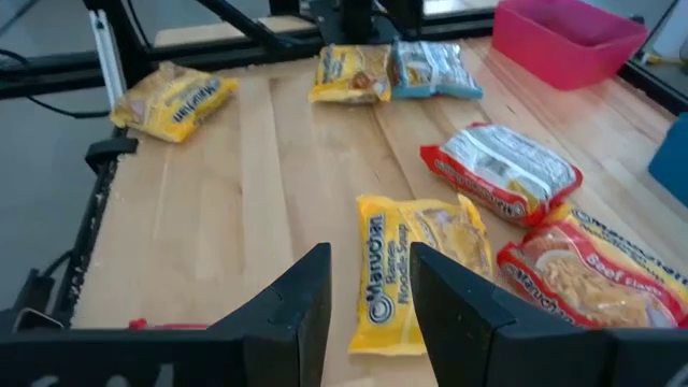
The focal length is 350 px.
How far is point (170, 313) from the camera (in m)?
0.30
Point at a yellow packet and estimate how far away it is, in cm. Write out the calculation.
Location: (352, 80)
Opposite edges: (316, 74), (386, 74)
Apparent size = 386 - 316 = 70 px
Actual size ≈ 9.9 cm
Distance from the camera = focal length · actual size / apparent size = 350 · 9.9 / 70 = 49.5 cm
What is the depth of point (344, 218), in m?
0.36
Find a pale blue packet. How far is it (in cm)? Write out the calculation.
Location: (428, 70)
Opposite edges: (392, 69), (464, 69)
Apparent size = 464 - 392 = 72 px
Actual size ≈ 10.1 cm
Distance from the camera = focal length · actual size / apparent size = 350 · 10.1 / 72 = 49.1 cm
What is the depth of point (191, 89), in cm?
46.2
